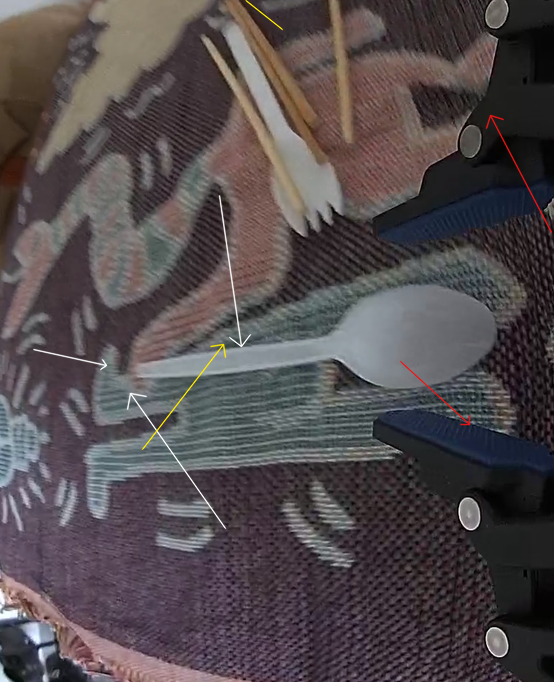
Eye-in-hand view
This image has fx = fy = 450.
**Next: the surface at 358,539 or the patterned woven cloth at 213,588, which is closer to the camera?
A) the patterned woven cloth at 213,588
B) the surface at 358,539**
B) the surface at 358,539

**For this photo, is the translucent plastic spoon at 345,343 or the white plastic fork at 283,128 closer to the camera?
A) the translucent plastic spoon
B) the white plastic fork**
A) the translucent plastic spoon

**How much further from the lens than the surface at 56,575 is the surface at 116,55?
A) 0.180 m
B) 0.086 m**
B) 0.086 m

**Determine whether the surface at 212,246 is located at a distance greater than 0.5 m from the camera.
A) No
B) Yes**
A) No

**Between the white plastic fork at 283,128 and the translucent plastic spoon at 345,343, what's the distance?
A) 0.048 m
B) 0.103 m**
B) 0.103 m

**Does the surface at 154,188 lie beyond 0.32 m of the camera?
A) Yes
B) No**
B) No

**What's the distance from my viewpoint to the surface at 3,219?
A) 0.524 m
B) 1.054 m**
A) 0.524 m

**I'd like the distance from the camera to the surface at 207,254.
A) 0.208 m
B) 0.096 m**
A) 0.208 m

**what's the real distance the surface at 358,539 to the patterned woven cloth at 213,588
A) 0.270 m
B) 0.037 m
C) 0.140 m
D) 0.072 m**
D) 0.072 m

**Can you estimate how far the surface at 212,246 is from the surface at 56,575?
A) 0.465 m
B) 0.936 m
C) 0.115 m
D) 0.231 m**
D) 0.231 m

